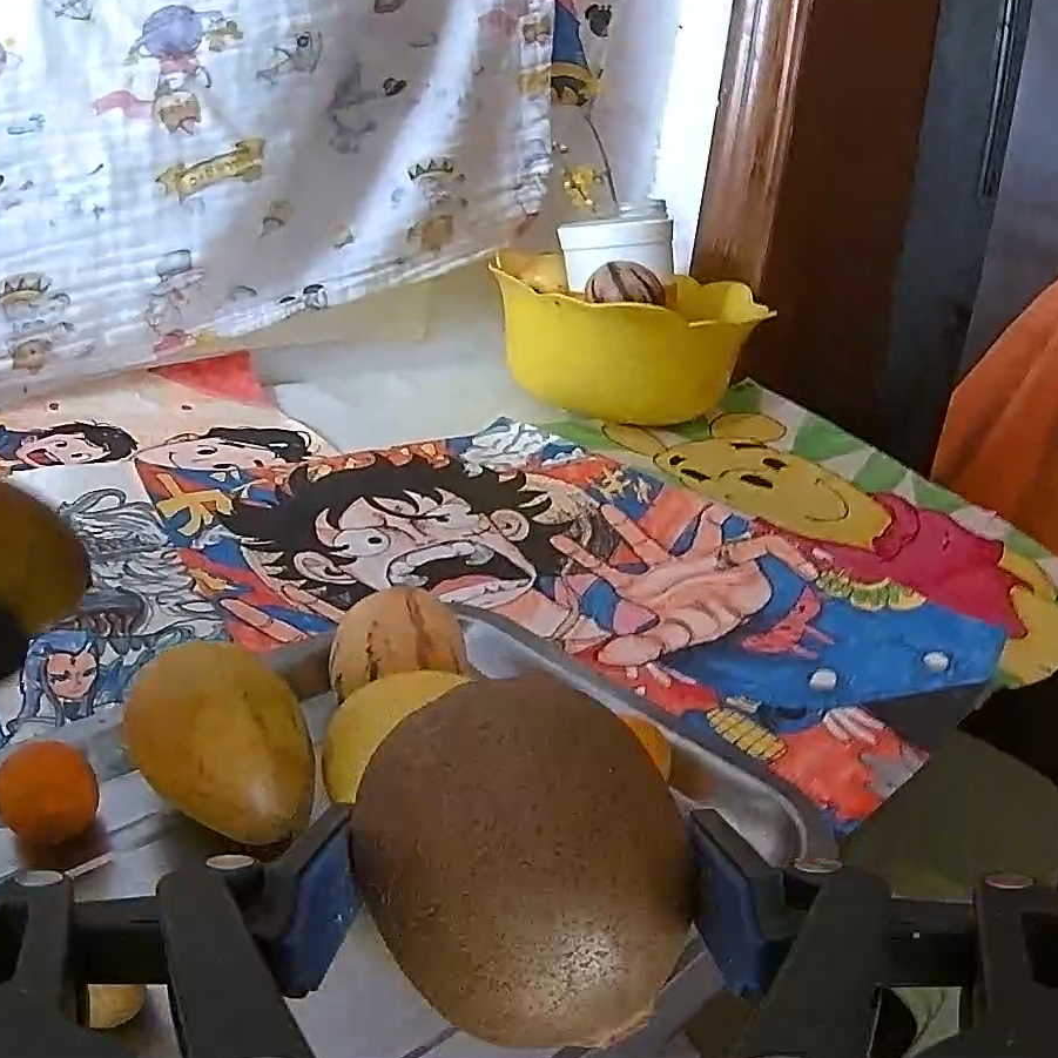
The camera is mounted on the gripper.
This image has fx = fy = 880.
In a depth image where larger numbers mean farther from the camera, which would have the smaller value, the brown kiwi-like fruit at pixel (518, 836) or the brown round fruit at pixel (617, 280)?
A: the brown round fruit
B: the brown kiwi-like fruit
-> B
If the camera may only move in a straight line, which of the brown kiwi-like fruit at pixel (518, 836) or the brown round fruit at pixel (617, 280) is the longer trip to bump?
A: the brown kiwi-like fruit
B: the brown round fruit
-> B
